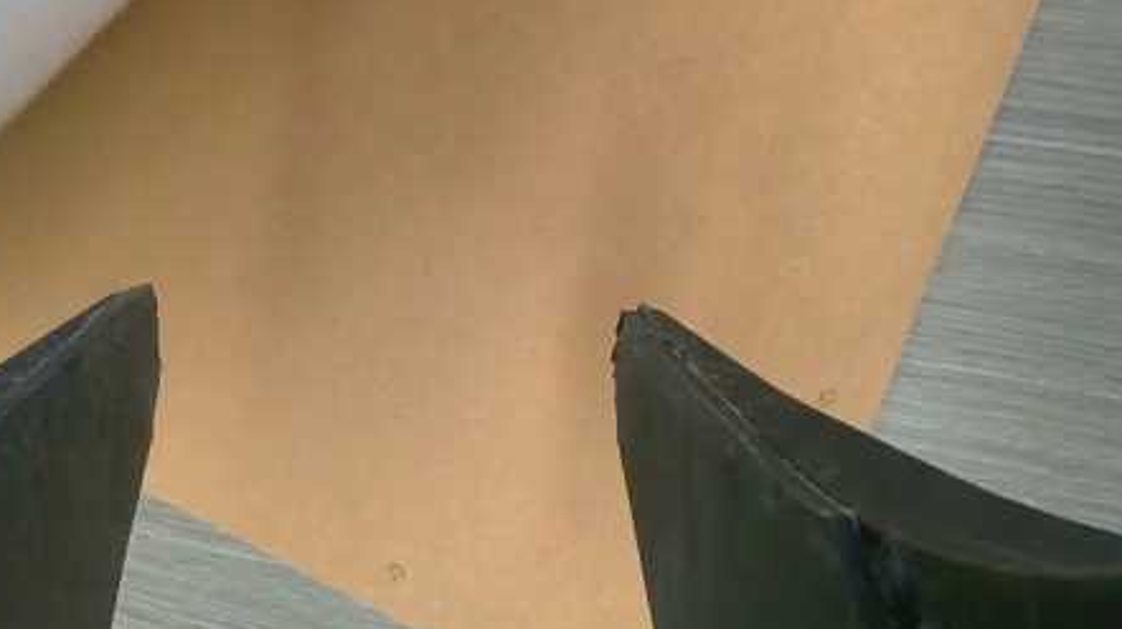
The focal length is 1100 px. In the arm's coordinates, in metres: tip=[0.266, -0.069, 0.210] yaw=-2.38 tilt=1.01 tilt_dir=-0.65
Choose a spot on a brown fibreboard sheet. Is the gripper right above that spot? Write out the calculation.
Brown fibreboard sheet: at (562, 67)
Where the gripper would land: (546, 322)
Error right in the image ≈ 0.006 m
Error up in the image ≈ 0.080 m
Image right, in the arm's axes = (cos(yaw), sin(yaw)) = (cos(-2.38), sin(-2.38)) = (-0.724, -0.690)
Image up, in the arm's axes = (-sin(yaw), cos(yaw)) = (0.690, -0.724)
Move = error right · image right + error up · image up = 0.006 · (-0.724, -0.690) + 0.080 · (0.690, -0.724) = (0.051, -0.062) m
Goal = tip + move = (0.266, -0.069) + (0.051, -0.062) = (0.317, -0.131) m
Distance to move = √(0.051² + (-0.062)²) = 0.080 m
Lined up (within 0.02 m)? 0.080 ≥ 0.02, so no
